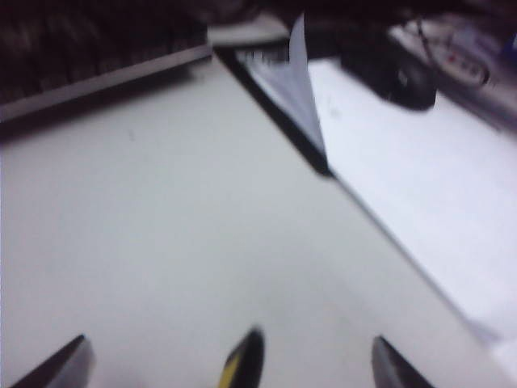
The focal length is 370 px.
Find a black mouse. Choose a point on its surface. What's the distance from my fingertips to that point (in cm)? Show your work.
Where the fingertips would meet: pixel (229, 342), depth ≈ 9.5 cm
Black mouse: pixel (401, 80), depth ≈ 36.3 cm
Forward = object depth − fingertip depth = 36.3 − 9.5 = 26.8 cm
Right of the fingertips ≈ 14.3 cm
Down from the fingertips ≈ -15.1 cm
Distance = √(forward² + right² + down²) = √(26.8² + 14.3² + (-15.1)²) = 33.9 cm
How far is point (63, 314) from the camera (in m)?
0.156
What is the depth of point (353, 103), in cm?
35.2
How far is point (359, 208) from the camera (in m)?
0.249
